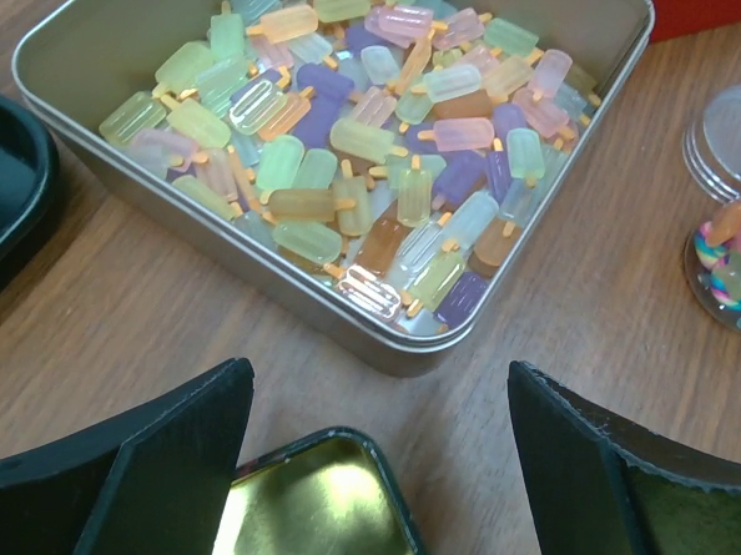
[request] Moving forward 200 mm along where it's aimed, does the hand stay short of the silver tin seen at column 95, row 53? Yes or no?
[reply] no
[request] Relative to where the hand is now, is the silver tin seen at column 95, row 53 left or right?
[reply] left
